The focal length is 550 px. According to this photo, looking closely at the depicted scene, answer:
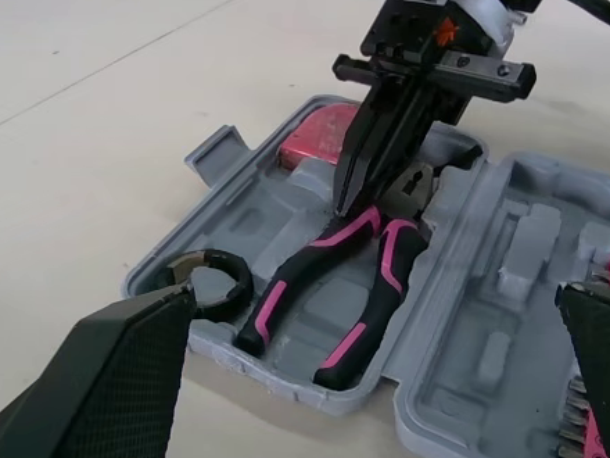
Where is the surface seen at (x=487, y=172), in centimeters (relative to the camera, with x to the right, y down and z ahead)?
(10.3, -3.2, 30.6)

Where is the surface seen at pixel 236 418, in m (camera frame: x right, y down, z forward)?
(-0.028, 0.077, 0.220)

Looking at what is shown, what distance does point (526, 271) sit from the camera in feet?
0.82

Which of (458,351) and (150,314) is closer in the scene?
(150,314)

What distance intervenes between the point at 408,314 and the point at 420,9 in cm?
13.5

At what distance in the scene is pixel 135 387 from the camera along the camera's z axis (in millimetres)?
75

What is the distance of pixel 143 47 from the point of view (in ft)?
1.54

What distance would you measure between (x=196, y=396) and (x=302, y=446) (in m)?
0.05

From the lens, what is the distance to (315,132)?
1.094 ft

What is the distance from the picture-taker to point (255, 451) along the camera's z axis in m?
0.21

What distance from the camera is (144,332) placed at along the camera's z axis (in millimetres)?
78

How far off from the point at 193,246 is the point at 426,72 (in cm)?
13.8

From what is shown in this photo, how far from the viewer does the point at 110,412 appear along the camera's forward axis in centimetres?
6.7

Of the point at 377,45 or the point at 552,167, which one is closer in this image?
the point at 377,45

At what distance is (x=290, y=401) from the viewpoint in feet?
0.73

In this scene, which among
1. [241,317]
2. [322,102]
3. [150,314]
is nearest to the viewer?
[150,314]

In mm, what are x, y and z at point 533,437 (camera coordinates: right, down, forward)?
(87, 80, 200)

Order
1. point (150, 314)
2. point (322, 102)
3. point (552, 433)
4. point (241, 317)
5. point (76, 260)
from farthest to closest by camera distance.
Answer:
point (322, 102), point (76, 260), point (241, 317), point (552, 433), point (150, 314)

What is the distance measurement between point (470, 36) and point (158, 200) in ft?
0.62

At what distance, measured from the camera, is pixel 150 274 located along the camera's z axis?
25.5cm

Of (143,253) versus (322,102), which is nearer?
(143,253)

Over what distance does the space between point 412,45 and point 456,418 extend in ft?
0.52

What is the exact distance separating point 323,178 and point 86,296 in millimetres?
137
